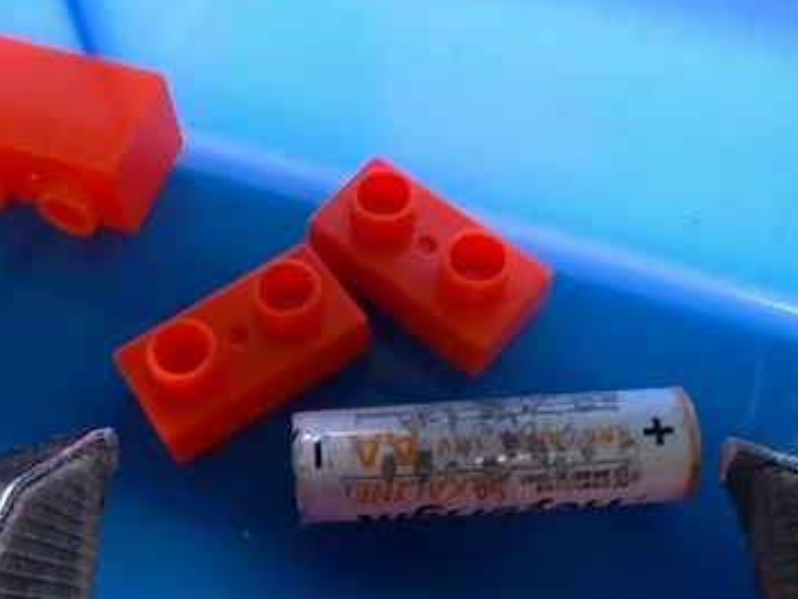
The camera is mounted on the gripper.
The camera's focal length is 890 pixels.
1. Check the length of the silver-grey battery. Use cm.
5.1
2. Planning a pinch grasp on the silver-grey battery: how wide is it (cm)?
1.4
